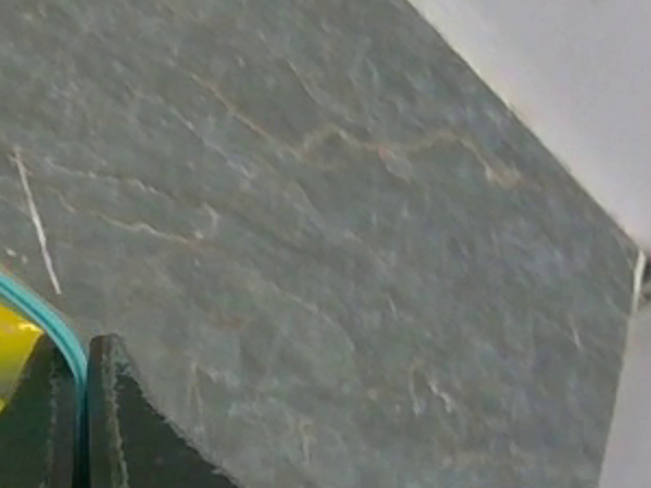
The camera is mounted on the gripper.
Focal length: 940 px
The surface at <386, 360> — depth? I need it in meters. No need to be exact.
0.52
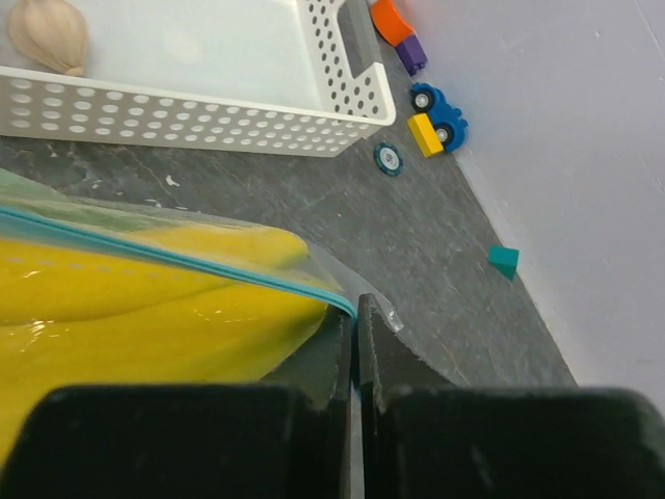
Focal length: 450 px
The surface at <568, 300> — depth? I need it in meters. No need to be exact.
0.56
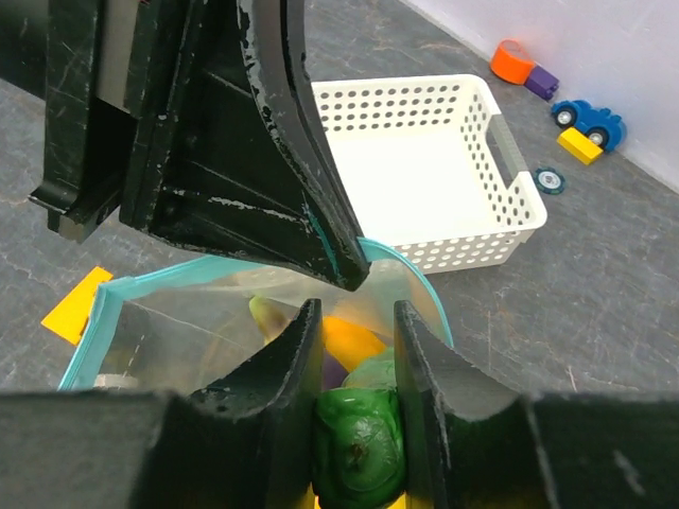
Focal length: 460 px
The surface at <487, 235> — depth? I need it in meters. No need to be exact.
0.40
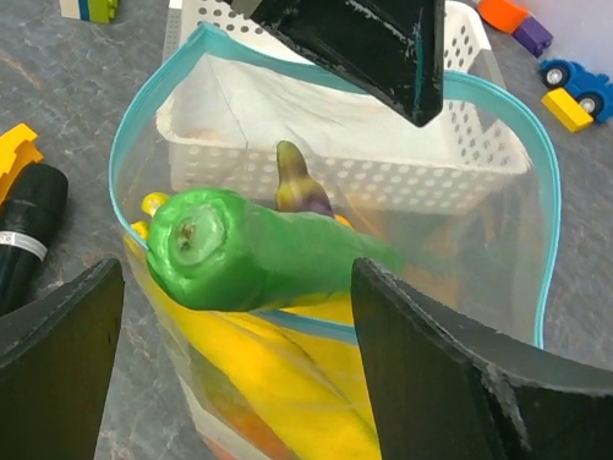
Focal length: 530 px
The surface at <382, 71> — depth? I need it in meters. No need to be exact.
0.20
